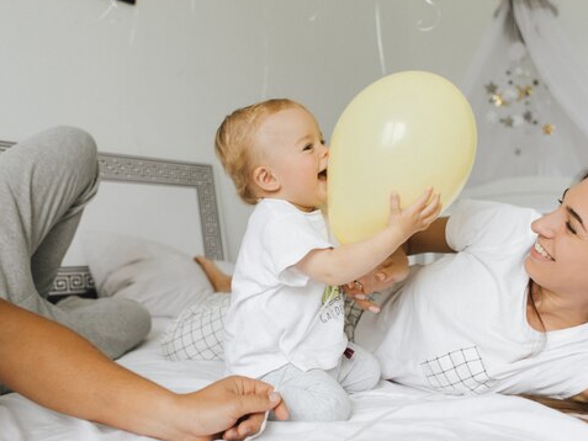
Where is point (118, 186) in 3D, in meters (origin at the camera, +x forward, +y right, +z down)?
(2.39, -0.66, -0.13)

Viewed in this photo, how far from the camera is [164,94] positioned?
8.71ft

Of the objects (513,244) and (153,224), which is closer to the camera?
(513,244)

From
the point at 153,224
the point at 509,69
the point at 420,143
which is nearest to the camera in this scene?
the point at 420,143

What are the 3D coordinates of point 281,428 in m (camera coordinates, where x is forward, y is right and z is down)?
(0.98, -0.02, 0.32)

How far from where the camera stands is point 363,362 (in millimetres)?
1209

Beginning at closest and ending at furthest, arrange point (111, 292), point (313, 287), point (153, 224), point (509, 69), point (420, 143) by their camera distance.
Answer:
1. point (420, 143)
2. point (313, 287)
3. point (111, 292)
4. point (153, 224)
5. point (509, 69)

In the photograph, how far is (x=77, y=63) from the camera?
2.36 m

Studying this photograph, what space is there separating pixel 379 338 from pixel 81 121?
1569 mm

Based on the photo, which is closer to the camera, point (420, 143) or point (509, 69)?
point (420, 143)

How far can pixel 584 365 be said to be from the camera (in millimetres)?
1087

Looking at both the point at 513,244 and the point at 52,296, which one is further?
the point at 52,296

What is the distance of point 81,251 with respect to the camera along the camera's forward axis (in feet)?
7.27

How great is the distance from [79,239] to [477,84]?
195 cm

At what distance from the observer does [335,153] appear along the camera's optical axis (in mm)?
1050

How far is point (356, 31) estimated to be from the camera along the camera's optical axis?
3.68 metres

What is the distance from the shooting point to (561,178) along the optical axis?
9.35ft

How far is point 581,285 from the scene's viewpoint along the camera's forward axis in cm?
106

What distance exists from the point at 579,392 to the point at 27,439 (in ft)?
2.92

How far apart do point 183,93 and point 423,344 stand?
188cm

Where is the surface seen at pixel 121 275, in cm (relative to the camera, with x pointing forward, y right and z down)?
(208, -56, 18)

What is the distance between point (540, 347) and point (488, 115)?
2084 millimetres

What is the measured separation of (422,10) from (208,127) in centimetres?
186
